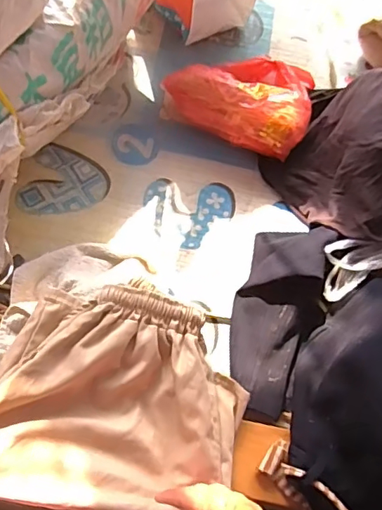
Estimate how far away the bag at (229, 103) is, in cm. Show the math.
Edges: (164, 78), (306, 131)
Real size ≈ 24.8 cm
Size in the image = √((306 - 164)² + (131 - 78)²) = 152 px
Focal length ≈ 500 px
Distance from the camera = focal length × real size / size in the image = 500 × 24.8 / 152 = 81.6 cm
